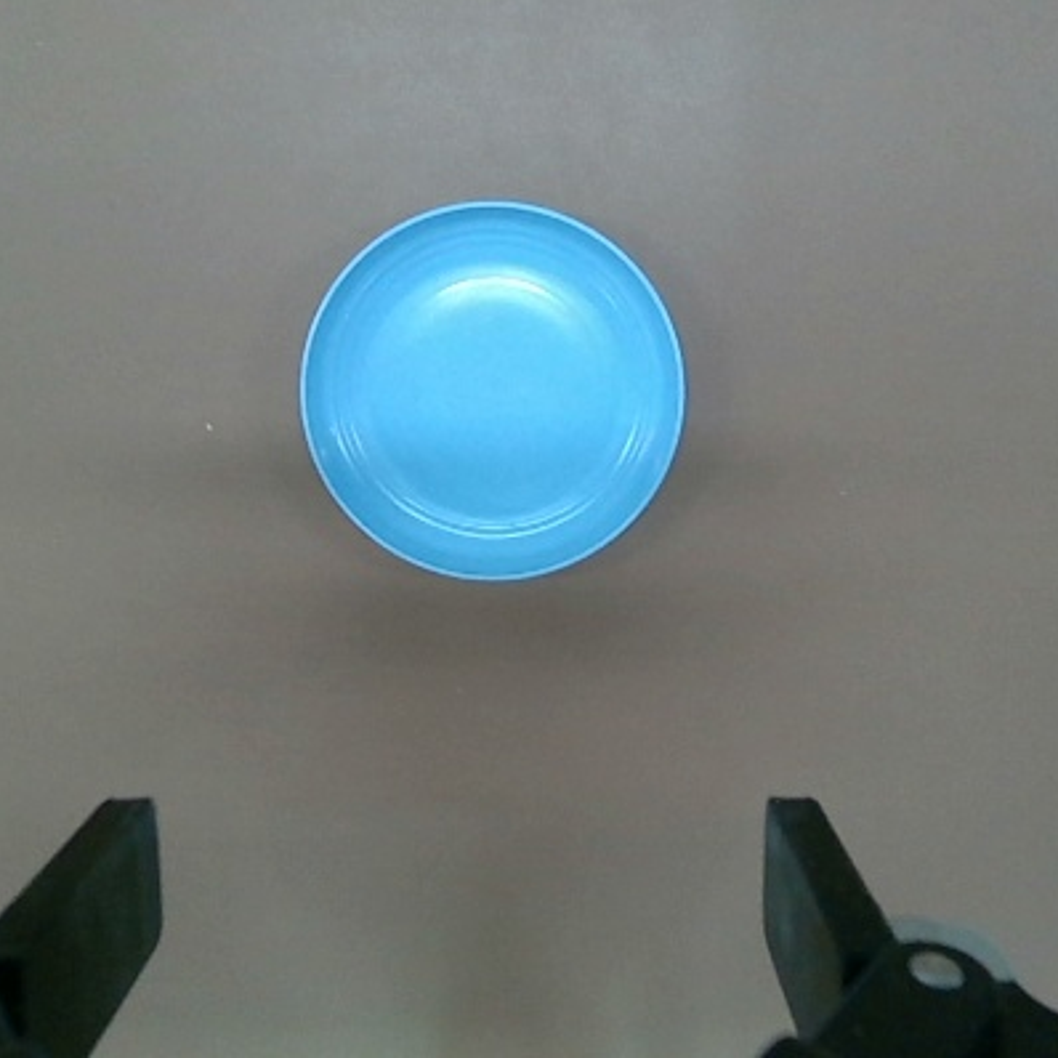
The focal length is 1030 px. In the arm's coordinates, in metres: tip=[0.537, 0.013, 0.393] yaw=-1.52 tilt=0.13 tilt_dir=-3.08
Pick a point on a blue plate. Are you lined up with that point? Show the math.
Blue plate: at (493, 392)
Where the gripper would land: (508, 388)
Error right in the picture: about -0.008 m
Error up in the picture: about -0.002 m
Picture right, in the arm's axes = (cos(yaw), sin(yaw)) = (cos(-1.52), sin(-1.52)) = (0.051, -0.999)
Picture up, in the arm's axes = (-sin(yaw), cos(yaw)) = (0.999, 0.051)
Move = error right * picture right + error up * picture up = -0.008 * (0.051, -0.999) + (-0.002) * (0.999, 0.051) = (-0.002, 0.008) m
Target = tip + move = (0.537, 0.013) + (-0.002, 0.008) = (0.535, 0.021) m
Distance to move = sqrt((-0.002)^2 + 0.008^2) = 0.008 m
Lined up (within 0.02 m)? 0.008 < 0.02, so yes
